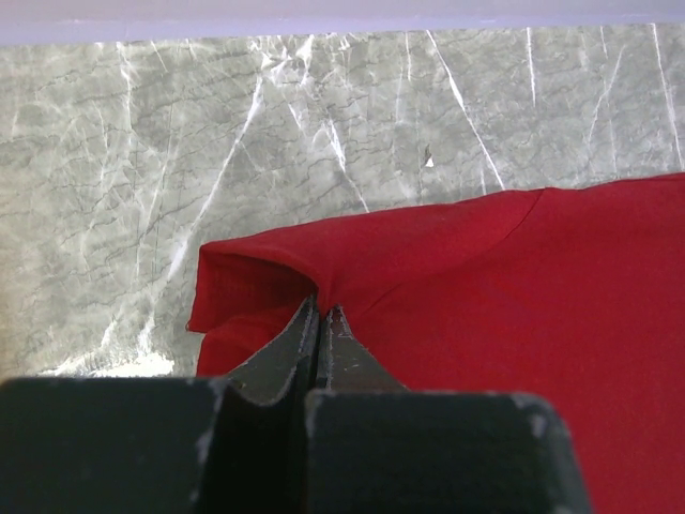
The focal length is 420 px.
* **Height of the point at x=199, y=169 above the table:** 0.0 centimeters
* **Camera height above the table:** 21.5 centimeters
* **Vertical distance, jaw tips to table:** 7.1 centimeters
